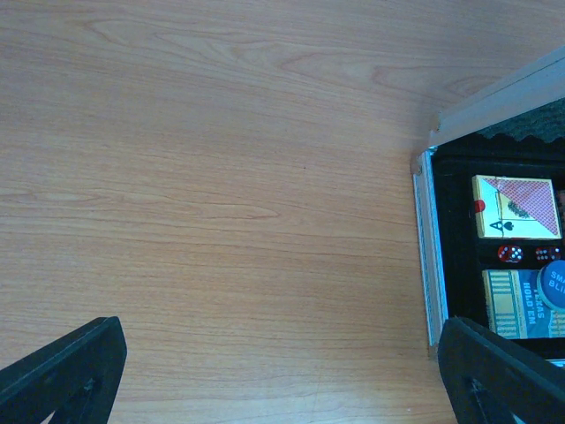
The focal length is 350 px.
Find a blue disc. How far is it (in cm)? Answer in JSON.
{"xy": [554, 278], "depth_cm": 33.4}
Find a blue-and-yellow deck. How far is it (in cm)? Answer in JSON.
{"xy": [516, 305], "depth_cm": 33.0}
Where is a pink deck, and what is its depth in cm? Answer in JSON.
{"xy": [516, 206], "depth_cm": 35.2}
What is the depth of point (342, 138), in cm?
36.8
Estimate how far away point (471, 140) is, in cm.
34.4
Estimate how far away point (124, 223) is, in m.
0.314
